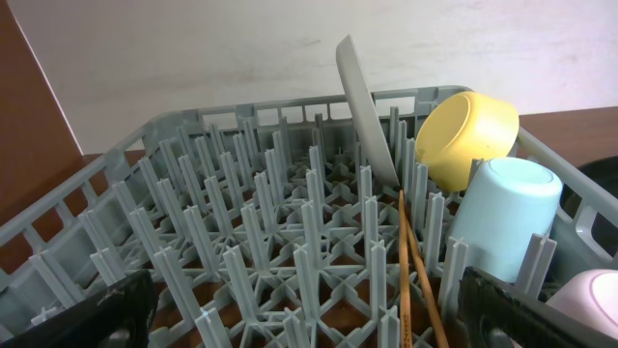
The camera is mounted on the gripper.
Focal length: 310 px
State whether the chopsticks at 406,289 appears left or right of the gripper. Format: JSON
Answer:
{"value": "right"}
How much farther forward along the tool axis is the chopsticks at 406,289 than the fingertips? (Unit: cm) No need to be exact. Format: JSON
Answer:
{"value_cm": 12}
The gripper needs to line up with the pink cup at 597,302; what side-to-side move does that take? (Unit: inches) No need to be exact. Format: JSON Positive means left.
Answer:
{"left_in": -5}
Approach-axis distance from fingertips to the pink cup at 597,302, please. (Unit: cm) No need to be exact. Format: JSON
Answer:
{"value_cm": 3}
